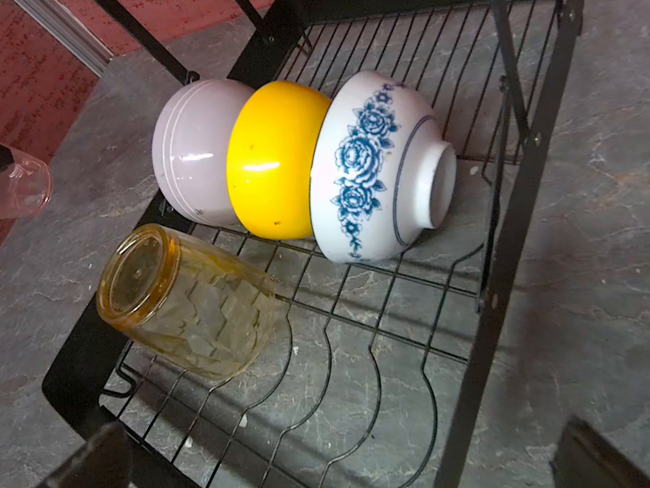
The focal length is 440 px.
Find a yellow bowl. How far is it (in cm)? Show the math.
Location: (281, 117)
Edges: (263, 236), (285, 82)
Size in the image = sqrt((285 - 263)**2 + (236 - 82)**2) = 156 px
Physical size ~ 10.0 cm
Depth = focal length * physical size / size in the image = 440 * 10.0 / 156 = 28.2 cm
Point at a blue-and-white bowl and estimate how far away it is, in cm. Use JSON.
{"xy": [384, 158], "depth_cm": 23.0}
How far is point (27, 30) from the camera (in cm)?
71.3
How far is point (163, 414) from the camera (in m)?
0.346
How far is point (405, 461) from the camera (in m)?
0.251
